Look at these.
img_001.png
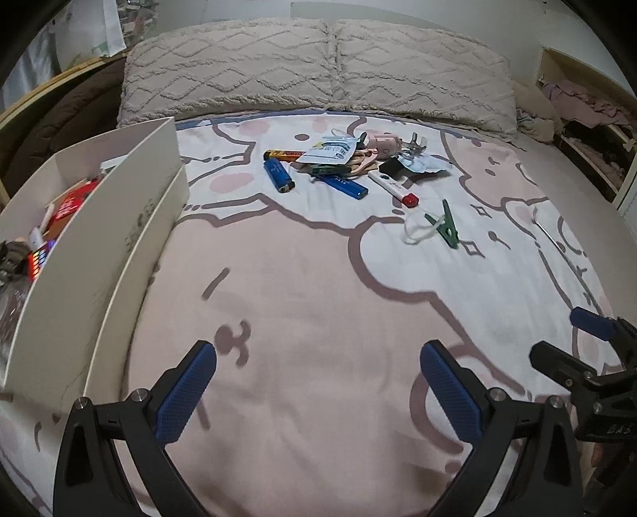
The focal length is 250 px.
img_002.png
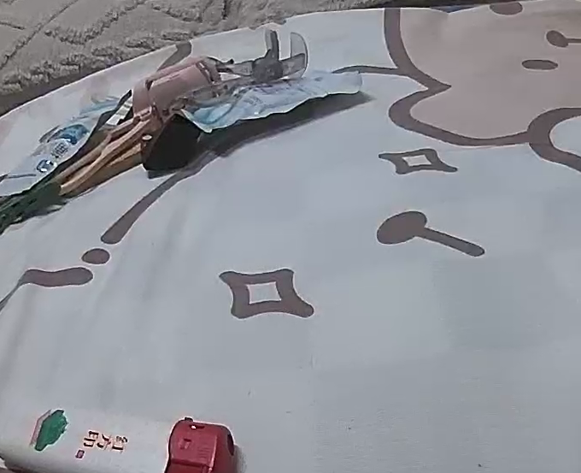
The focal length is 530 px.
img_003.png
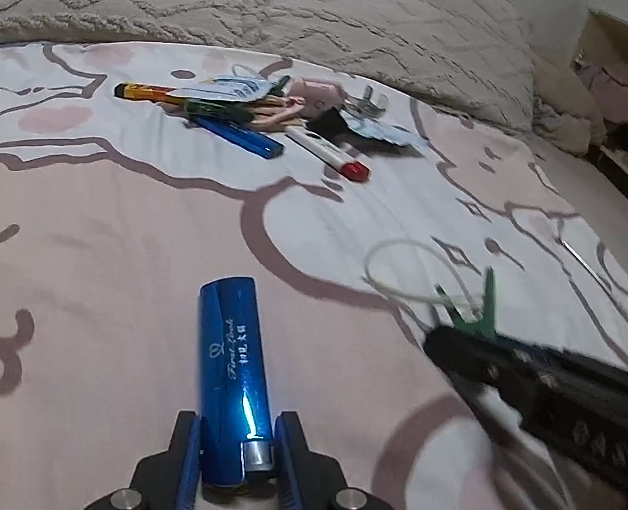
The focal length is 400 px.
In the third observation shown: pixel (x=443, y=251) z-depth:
24.2 centimeters.
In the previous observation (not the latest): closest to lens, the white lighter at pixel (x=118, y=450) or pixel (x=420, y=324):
The white lighter at pixel (x=118, y=450).
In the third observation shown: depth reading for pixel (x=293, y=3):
63.9 centimeters.
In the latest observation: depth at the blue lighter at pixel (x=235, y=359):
12.1 centimeters.
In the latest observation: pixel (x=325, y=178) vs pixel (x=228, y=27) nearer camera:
Pixel (x=325, y=178).
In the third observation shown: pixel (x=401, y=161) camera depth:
35.3 centimeters.
